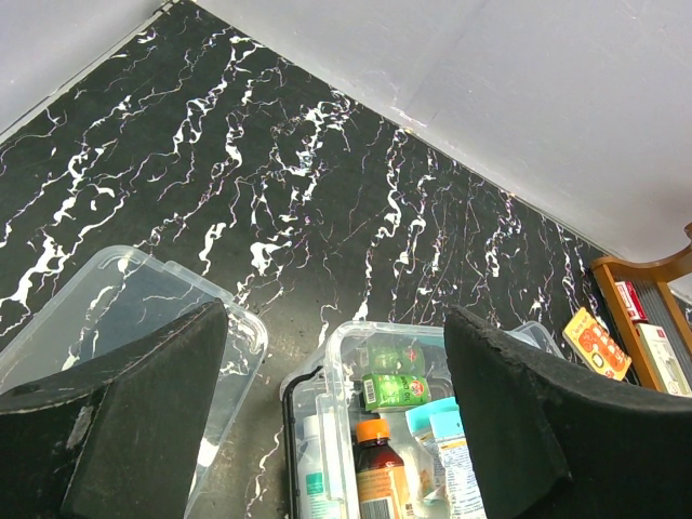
How deep is the orange-capped brown bottle relative to the fingertips, in the gripper's pointing direction (cm)?

about 0.9 cm

How far should the hand move laterally to line up with the orange-capped brown bottle (cm)?

right 3.7 cm

